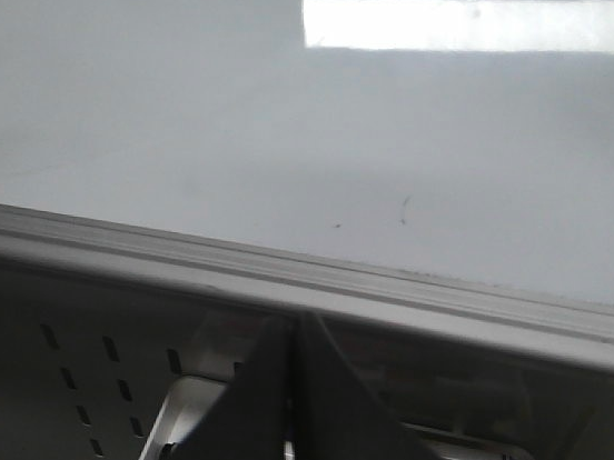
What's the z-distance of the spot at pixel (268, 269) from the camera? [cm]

20.1 centimetres.

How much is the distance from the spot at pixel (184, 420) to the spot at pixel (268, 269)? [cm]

16.1 centimetres.

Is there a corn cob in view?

No, there isn't one.

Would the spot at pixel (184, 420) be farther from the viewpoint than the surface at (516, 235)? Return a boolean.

True

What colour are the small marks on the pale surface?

Dark grey or black

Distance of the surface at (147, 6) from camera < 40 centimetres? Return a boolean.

True

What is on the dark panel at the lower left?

It is a pattern of short, slanted slots.

